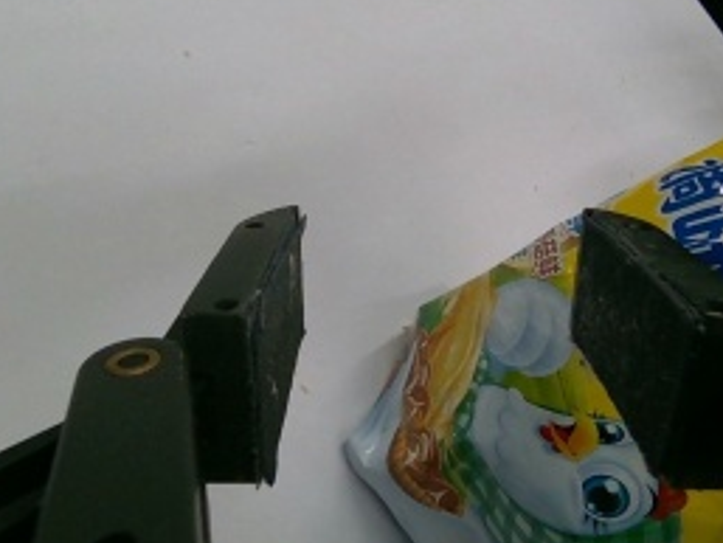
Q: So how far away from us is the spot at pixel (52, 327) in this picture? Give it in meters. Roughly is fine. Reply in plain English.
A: The z-distance from the camera to the spot at pixel (52, 327) is 0.17 meters.
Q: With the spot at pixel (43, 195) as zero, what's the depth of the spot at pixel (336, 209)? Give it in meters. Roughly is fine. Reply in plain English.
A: With the spot at pixel (43, 195) set to zero depth, the spot at pixel (336, 209) sits at 0.05 meters.
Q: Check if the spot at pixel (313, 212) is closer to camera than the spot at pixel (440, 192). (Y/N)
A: Y
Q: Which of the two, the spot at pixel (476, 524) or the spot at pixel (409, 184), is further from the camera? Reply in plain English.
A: Between the spot at pixel (476, 524) and the spot at pixel (409, 184), the more distant from the lens is the spot at pixel (409, 184).
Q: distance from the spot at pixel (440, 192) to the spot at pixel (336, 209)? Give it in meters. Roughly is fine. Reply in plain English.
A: A straight line from the spot at pixel (440, 192) to the spot at pixel (336, 209) would be 0.06 meters long.
